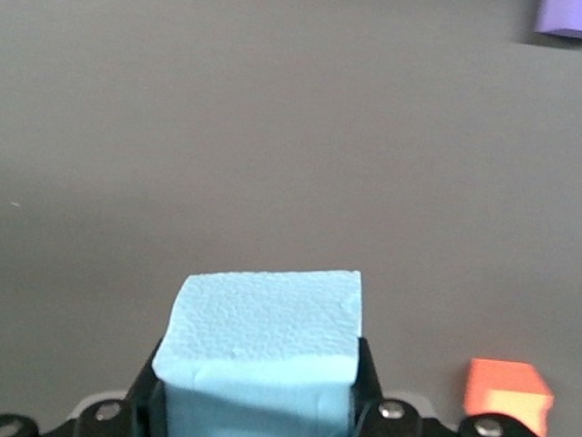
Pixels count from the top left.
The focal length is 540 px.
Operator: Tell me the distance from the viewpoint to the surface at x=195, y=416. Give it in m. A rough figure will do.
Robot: 0.14 metres
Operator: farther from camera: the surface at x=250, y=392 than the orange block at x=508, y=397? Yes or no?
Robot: No
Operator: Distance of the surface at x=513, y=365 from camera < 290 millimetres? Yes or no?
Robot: No
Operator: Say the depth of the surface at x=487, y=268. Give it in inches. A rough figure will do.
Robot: 23 inches
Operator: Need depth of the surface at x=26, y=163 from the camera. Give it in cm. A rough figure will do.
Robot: 58 centimetres
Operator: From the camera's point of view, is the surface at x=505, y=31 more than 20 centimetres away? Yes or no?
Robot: Yes
